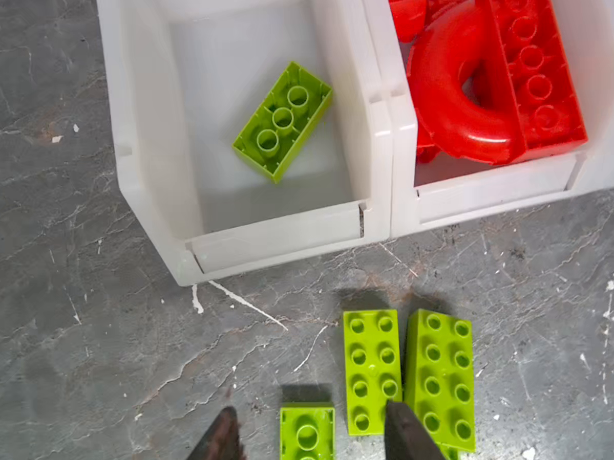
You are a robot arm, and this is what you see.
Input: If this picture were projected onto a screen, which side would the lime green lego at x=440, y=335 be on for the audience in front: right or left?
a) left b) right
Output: b
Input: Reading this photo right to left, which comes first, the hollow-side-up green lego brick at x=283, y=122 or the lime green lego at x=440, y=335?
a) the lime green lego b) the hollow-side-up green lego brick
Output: a
